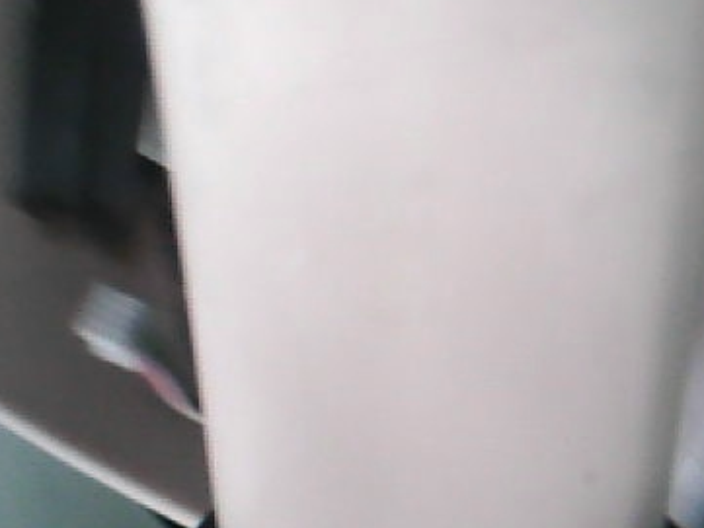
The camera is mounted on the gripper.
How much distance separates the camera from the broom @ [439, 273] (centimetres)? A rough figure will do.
Around 7 centimetres.

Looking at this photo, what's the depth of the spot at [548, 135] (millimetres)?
Around 65 millimetres.

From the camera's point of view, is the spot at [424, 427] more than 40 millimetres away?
Yep.

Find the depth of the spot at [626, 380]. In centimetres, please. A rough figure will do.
Around 7 centimetres.

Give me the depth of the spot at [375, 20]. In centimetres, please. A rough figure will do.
Around 6 centimetres.

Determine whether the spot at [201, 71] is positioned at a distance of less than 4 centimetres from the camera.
Nope.

